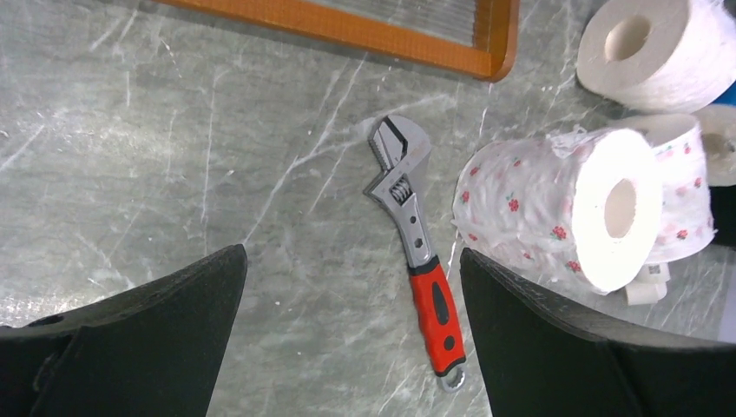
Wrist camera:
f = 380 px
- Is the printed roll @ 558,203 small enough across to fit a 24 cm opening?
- yes
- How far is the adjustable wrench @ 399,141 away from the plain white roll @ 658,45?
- About 252 mm, straight-line.
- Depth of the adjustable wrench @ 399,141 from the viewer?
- It's about 290 mm away.
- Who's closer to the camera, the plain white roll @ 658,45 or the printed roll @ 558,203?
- the printed roll
